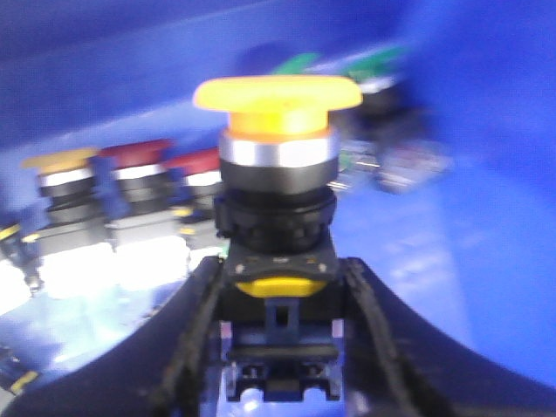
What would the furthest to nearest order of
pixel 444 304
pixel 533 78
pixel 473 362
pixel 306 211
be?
pixel 444 304 → pixel 533 78 → pixel 306 211 → pixel 473 362

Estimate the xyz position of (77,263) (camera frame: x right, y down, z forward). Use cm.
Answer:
(-10.2, 2.8, 22.1)

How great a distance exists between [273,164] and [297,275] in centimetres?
2.9

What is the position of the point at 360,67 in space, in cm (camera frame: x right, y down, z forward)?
(4.4, -7.5, 22.7)

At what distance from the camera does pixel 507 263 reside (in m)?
0.222

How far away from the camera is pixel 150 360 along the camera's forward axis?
77 millimetres

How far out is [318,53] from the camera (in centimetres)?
24.7

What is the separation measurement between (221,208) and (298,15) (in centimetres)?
16.9

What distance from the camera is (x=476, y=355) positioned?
82mm

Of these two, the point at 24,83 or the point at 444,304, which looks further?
the point at 444,304

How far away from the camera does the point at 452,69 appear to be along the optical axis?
20.9 cm

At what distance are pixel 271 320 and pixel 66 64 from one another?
190 millimetres

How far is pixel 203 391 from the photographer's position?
0.094m

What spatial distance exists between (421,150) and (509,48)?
0.071m

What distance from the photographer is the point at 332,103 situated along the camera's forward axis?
10.8cm

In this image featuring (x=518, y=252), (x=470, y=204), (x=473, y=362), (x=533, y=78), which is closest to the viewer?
(x=473, y=362)

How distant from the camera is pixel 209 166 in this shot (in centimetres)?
22.2

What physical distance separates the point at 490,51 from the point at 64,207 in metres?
0.212

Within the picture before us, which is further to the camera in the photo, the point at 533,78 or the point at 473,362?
the point at 533,78

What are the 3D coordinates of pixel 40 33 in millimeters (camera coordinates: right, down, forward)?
(-112, -83, 202)

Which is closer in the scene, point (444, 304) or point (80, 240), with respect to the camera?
point (80, 240)

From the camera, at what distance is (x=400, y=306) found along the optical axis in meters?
0.102

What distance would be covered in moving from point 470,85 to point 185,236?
0.522 ft
